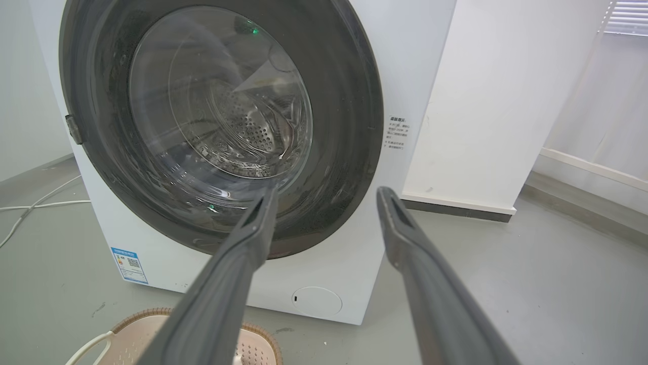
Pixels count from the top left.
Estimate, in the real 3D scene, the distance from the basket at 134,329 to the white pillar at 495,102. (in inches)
46.3 in
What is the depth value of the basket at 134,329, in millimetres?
441 mm
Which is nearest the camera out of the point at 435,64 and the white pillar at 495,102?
The point at 435,64
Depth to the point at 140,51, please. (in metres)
0.368 m
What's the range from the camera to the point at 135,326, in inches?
17.4 in
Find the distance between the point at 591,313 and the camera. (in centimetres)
70.8 cm
